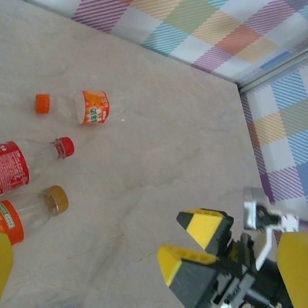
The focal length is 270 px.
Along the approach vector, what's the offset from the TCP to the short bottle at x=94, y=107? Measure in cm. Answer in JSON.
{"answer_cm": 34.6}
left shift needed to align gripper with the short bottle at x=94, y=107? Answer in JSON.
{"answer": true}
